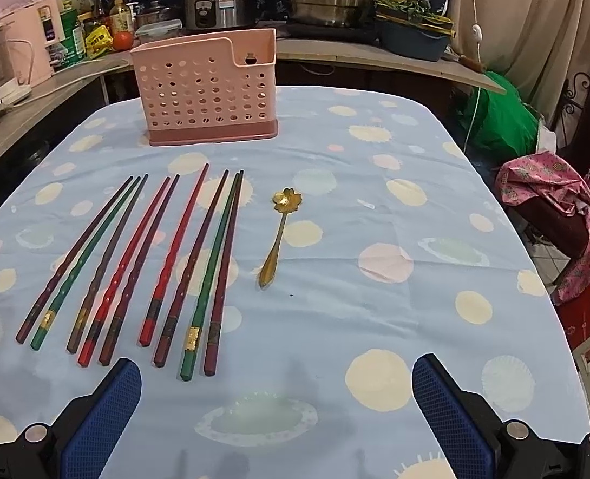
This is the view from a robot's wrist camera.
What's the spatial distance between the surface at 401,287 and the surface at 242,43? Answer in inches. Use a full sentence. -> The surface at 401,287 and the surface at 242,43 sit about 14.8 in from each other.
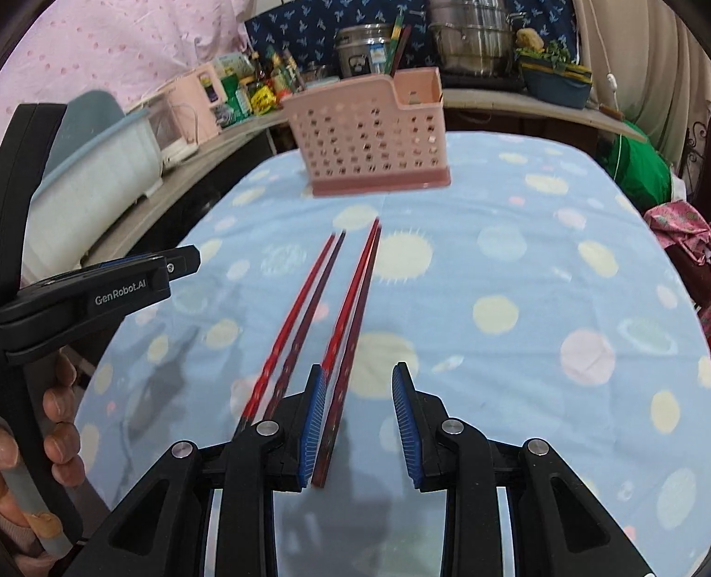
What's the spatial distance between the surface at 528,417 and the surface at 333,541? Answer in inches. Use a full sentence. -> The surface at 528,417 and the surface at 333,541 sit about 5.4 in from each other.
